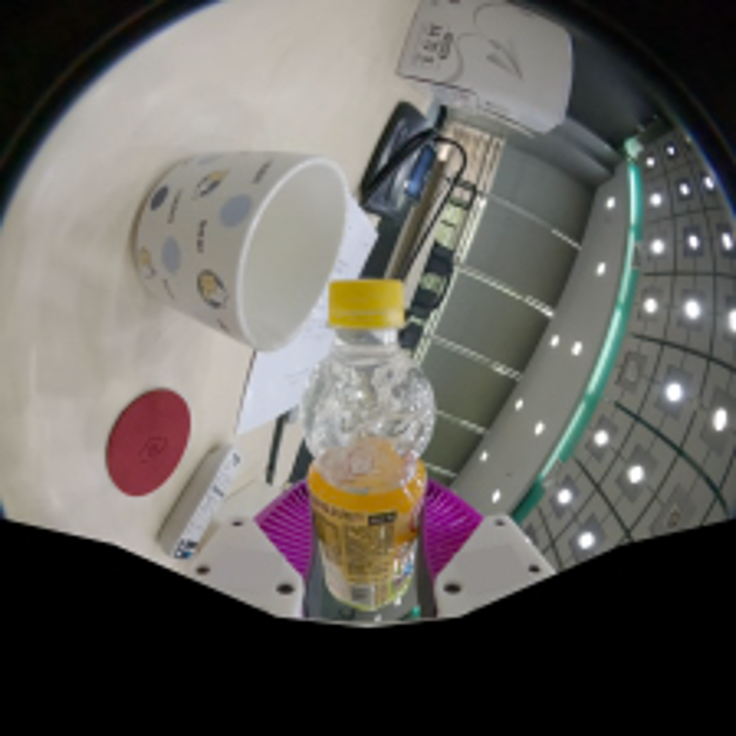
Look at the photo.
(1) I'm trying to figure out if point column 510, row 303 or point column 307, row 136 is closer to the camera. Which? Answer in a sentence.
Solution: Point column 307, row 136 is closest.
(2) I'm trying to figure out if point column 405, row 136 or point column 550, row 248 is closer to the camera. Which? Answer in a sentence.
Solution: Point column 405, row 136 is closest.
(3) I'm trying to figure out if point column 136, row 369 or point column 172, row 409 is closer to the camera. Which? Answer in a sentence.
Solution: Point column 136, row 369 is closest.
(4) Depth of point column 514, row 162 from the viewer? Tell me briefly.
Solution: Maybe 137.0in.
